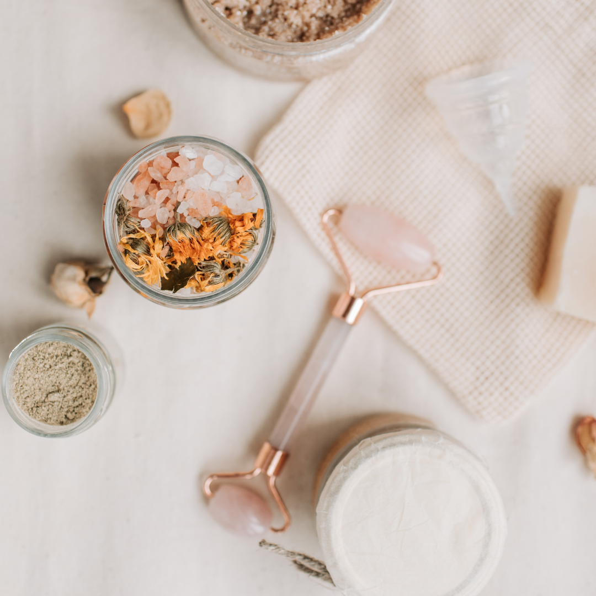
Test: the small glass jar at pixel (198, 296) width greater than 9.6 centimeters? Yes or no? no
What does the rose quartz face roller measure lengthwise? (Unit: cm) 15.4
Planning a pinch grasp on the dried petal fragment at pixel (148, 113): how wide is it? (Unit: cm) 2.0
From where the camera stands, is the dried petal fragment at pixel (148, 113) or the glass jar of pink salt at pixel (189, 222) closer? glass jar of pink salt
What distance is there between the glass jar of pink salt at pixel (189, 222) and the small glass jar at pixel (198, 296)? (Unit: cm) 2.7
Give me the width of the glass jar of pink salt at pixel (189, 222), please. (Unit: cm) 6.2
